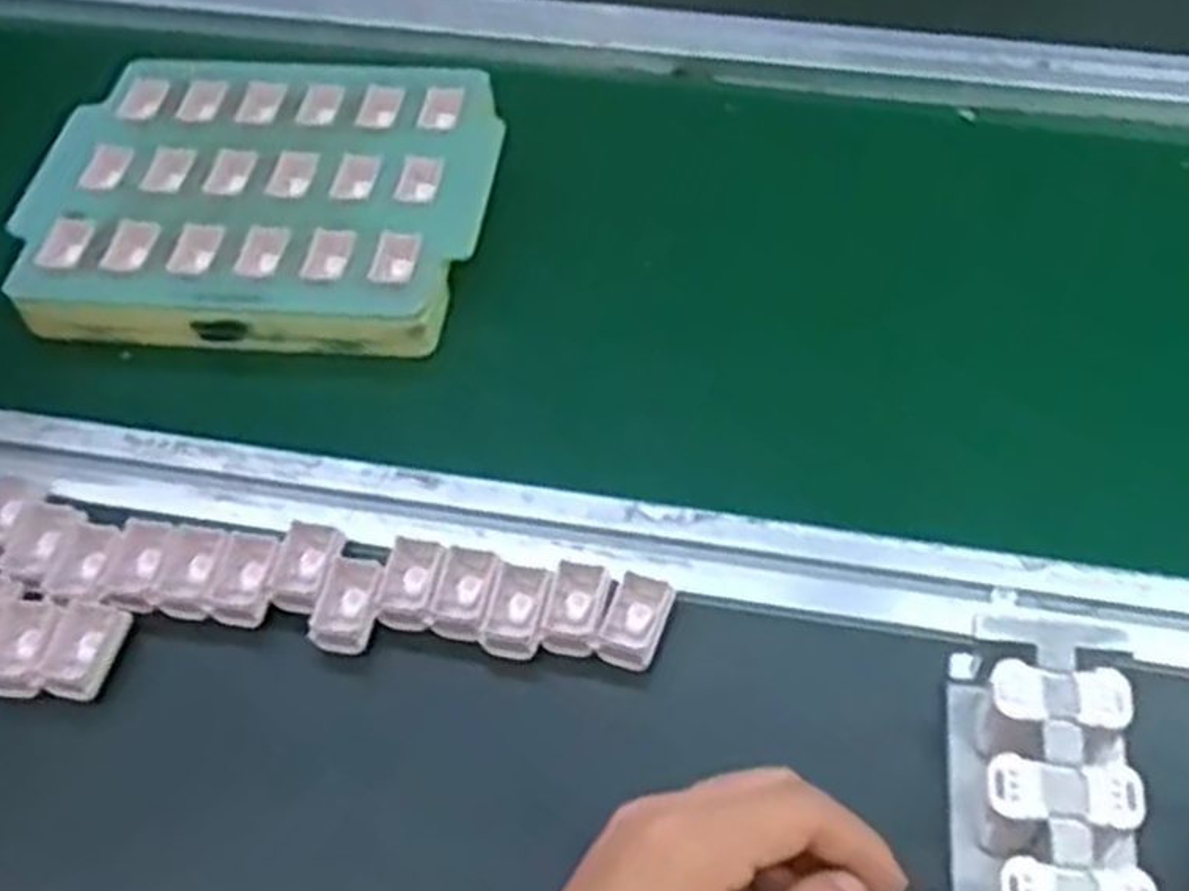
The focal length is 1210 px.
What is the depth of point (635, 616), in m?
0.456
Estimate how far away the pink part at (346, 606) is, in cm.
46.5
